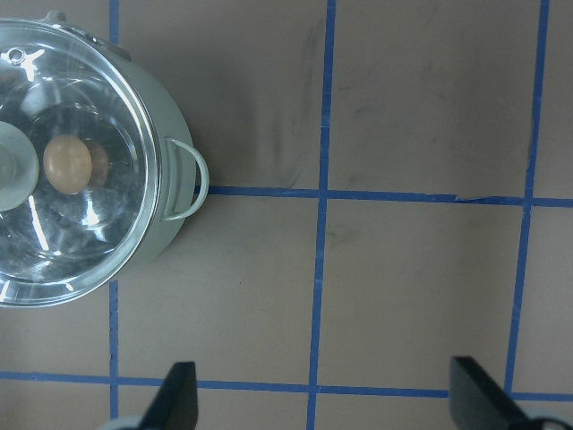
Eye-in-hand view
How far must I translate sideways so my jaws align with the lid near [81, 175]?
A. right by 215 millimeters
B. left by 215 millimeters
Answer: B. left by 215 millimeters
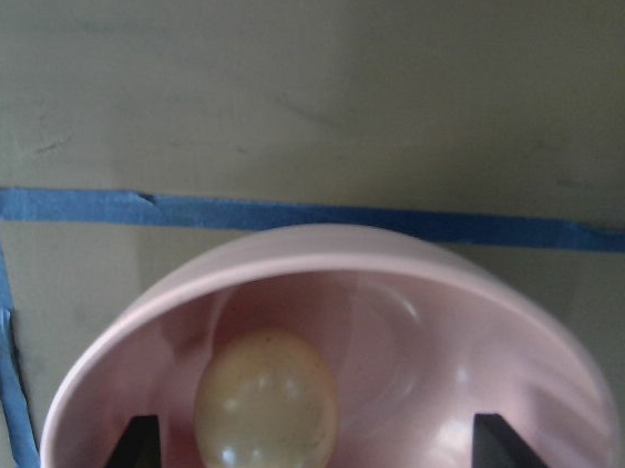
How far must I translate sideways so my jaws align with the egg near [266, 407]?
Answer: Left by 14 millimeters
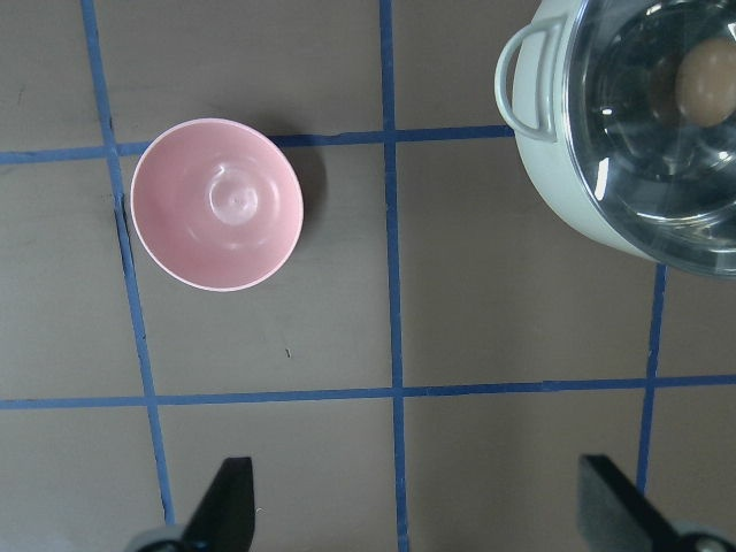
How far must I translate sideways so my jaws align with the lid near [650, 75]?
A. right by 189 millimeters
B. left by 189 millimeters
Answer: A. right by 189 millimeters
